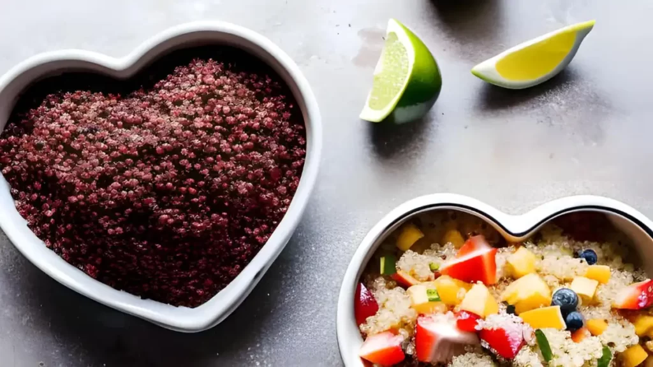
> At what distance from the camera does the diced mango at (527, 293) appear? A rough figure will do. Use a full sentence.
In this image, the depth of the diced mango at (527, 293) is roughly 16 in.
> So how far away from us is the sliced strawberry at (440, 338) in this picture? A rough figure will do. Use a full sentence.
From where the picture was taken, the sliced strawberry at (440, 338) is about 16 in away.
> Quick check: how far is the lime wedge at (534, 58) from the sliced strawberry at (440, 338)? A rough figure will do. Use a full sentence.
The direct distance between the lime wedge at (534, 58) and the sliced strawberry at (440, 338) works out to 5 in.
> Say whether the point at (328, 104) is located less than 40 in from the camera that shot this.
Yep
